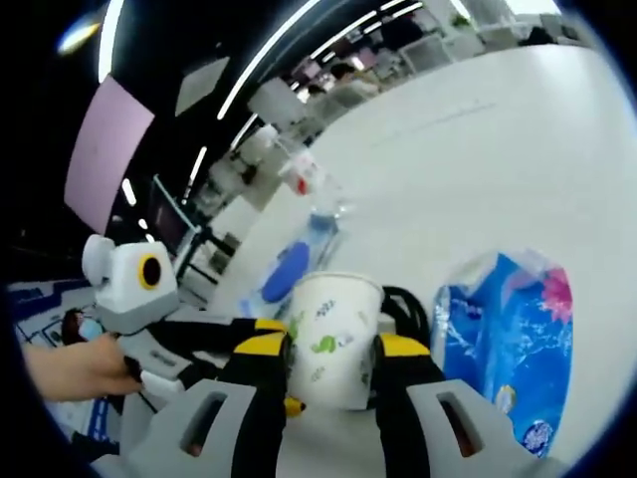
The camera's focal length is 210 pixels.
### Estimate how far the paper cup seen at (333, 329) lies from point (219, 109) in the physical scene.
549.6 cm

### Give me the depth of the paper cup seen at (333, 329).
11.4 cm

### What's the z-distance of point (219, 109) from the camera?
373.5 cm

### Of the two, point (305, 297) and point (281, 206), which is closest to the camera?
point (305, 297)

